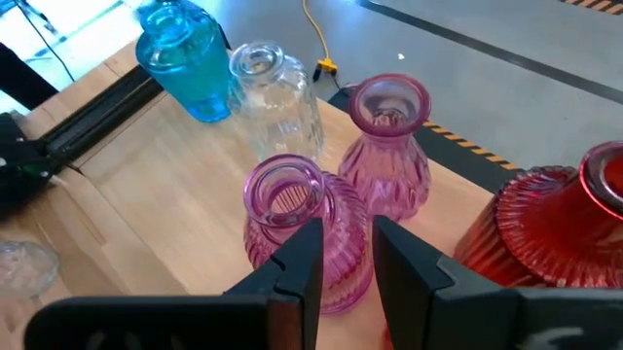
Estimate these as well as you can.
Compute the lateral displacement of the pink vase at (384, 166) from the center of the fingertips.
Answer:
Right by 2.6 centimetres
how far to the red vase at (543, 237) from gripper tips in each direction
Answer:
Right by 7.8 centimetres, down by 1.0 centimetres, forward by 1.0 centimetres
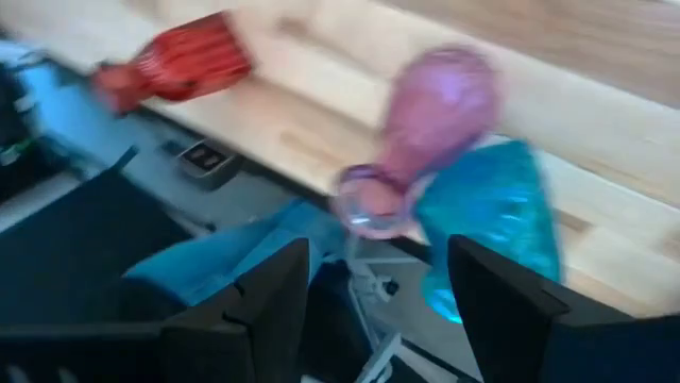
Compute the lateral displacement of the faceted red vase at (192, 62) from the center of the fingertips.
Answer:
Left by 13.0 centimetres
